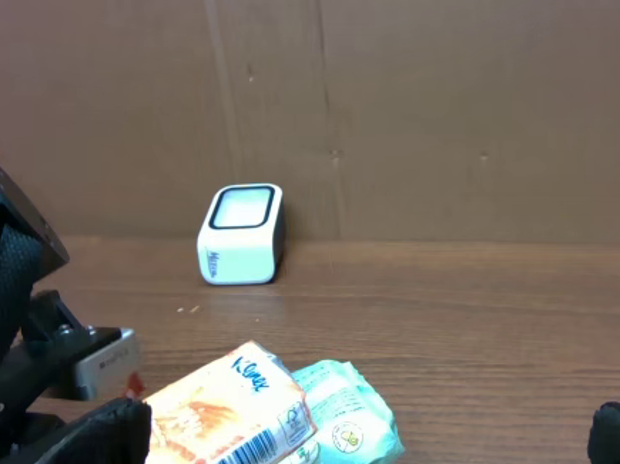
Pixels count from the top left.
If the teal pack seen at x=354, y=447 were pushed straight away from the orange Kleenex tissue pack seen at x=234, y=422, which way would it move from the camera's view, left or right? right
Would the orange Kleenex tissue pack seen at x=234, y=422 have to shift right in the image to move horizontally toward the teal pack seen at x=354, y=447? yes
